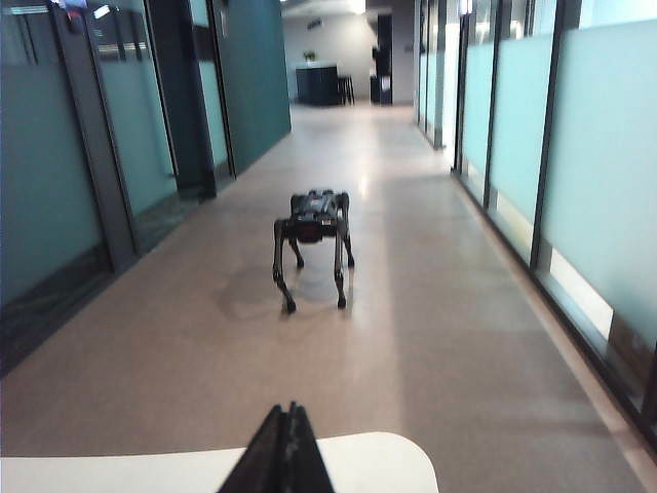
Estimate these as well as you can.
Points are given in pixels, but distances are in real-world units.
point-to-point distance the spot at (454,63)–the spot at (85,65) - 3.31 metres
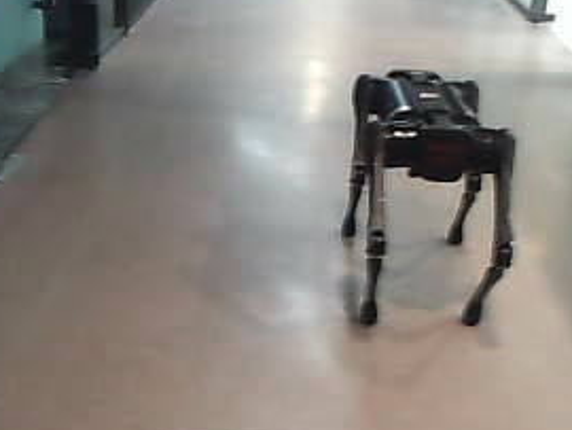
point-to-point distance the spot at (378,263)–the dog located at (431,170) - 0.22 metres
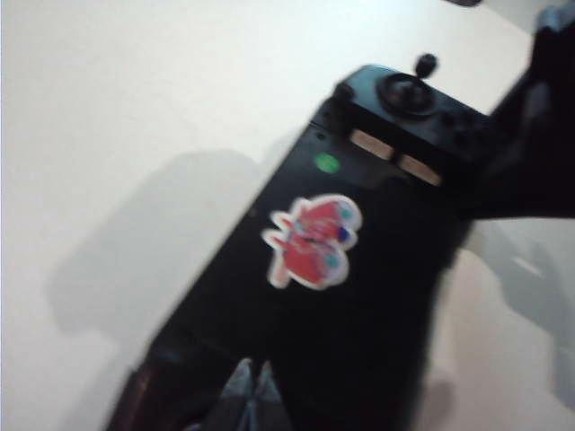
point-to-point distance the spot at (25,239)–the red sticker located at (314,241) - 0.10 metres
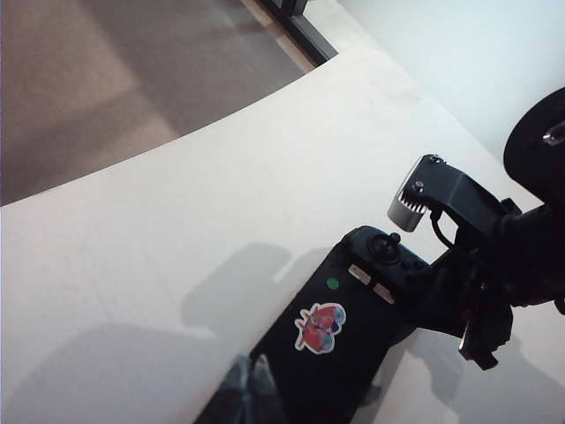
point-to-point distance the remote control located at (326,354)–the spot at (538,170) - 0.19 metres
